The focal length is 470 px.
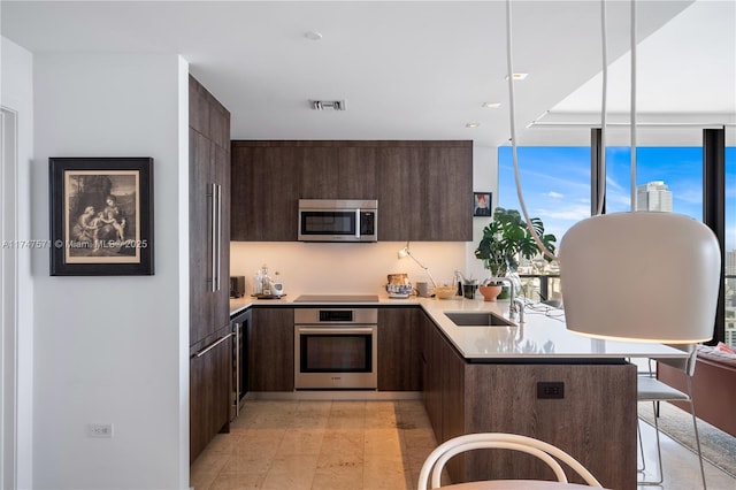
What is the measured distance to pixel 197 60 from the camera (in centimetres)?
268

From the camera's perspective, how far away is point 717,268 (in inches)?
29.8

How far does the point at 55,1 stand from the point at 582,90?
13.1 ft

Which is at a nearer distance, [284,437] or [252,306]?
[284,437]

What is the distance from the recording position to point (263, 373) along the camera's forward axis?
4484 millimetres

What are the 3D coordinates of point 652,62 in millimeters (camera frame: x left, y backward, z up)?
(-2213, -3680, 1417)

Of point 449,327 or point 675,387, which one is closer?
point 449,327

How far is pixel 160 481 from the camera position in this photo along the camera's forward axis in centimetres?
263

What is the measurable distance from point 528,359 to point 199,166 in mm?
2258

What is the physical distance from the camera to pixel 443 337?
10.2ft

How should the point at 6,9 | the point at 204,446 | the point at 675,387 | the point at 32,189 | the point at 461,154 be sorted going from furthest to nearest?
1. the point at 461,154
2. the point at 675,387
3. the point at 204,446
4. the point at 32,189
5. the point at 6,9

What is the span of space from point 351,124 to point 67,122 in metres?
2.20

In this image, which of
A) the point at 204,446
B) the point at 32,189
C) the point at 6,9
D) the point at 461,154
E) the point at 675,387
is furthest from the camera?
the point at 461,154

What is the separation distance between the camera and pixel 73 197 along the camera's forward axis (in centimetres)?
261

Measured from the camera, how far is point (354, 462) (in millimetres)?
3215

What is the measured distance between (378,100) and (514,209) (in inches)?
91.5

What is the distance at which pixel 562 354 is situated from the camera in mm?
2369

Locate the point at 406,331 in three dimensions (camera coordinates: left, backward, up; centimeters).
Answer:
(-37, -451, -83)

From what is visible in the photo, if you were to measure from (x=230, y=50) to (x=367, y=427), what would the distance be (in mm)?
2956

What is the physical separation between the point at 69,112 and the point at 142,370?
4.91 feet

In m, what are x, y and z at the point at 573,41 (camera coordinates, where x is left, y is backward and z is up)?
(-1.04, -2.40, 1.03)

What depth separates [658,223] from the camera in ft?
2.41

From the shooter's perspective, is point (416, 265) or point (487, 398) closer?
point (487, 398)
